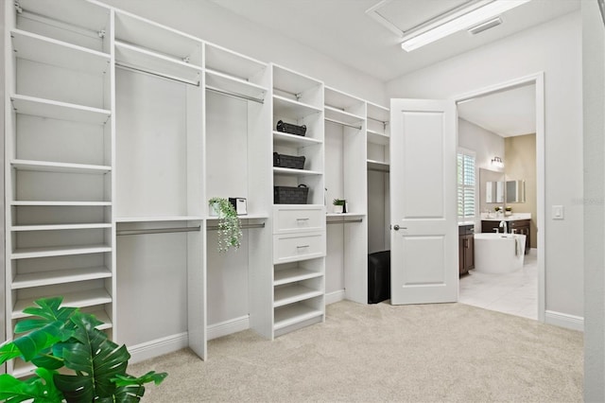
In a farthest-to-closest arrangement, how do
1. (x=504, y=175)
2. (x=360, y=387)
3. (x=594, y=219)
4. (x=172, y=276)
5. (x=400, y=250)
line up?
1. (x=504, y=175)
2. (x=400, y=250)
3. (x=172, y=276)
4. (x=360, y=387)
5. (x=594, y=219)

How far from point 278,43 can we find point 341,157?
141cm

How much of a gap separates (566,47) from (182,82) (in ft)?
11.1

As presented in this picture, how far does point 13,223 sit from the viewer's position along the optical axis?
1794 millimetres

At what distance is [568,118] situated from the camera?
2881 mm

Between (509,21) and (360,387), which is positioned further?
(509,21)

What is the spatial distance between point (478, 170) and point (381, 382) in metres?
5.85

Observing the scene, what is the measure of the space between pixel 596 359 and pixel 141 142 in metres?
2.78

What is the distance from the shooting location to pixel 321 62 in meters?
3.58

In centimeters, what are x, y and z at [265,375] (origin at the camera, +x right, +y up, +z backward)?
(-25, -114, -209)

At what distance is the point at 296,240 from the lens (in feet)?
9.11

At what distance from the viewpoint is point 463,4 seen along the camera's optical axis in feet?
8.87

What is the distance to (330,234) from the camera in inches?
146

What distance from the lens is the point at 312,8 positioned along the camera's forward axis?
2781 mm

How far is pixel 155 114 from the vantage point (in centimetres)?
240

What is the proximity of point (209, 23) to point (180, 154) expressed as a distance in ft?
3.75

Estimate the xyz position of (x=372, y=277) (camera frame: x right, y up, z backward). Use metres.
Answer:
(0.80, -0.87, -3.62)

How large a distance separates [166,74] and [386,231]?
3306 mm

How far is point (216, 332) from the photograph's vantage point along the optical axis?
106 inches

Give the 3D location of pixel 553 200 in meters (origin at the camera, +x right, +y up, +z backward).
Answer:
(2.34, 0.01, -2.96)

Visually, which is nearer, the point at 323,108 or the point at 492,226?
the point at 323,108

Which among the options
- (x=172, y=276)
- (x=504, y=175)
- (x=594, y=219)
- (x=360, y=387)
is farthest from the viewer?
(x=504, y=175)

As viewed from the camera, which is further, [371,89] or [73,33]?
[371,89]
